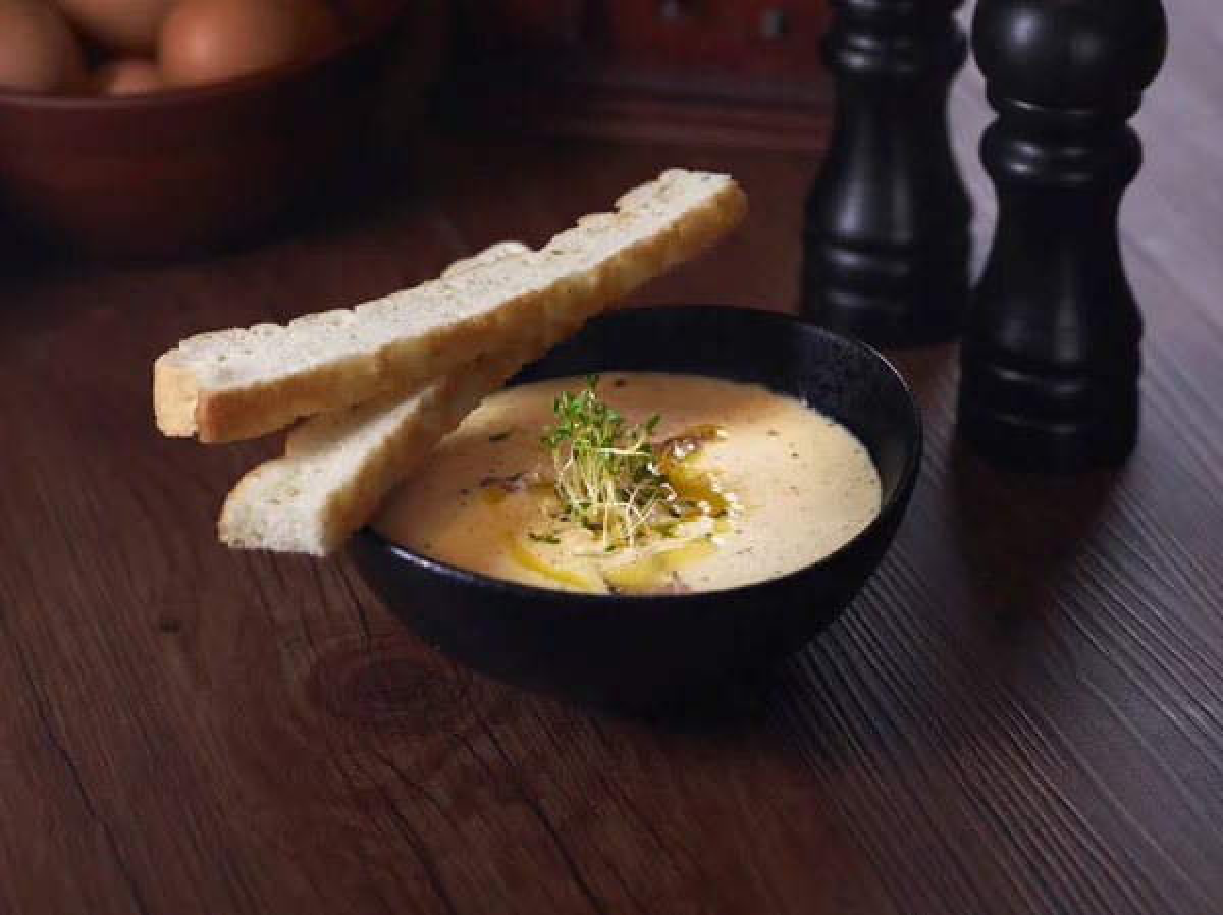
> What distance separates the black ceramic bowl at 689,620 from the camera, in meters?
0.700 meters
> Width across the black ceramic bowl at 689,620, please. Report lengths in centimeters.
12.7 centimeters
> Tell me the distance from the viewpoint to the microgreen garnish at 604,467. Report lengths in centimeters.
74.6 centimeters
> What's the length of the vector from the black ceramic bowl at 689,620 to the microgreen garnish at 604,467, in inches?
2.4 inches
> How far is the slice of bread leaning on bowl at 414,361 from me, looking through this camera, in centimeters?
75.9 centimeters
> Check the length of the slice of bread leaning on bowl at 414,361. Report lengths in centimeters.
16.3 centimeters
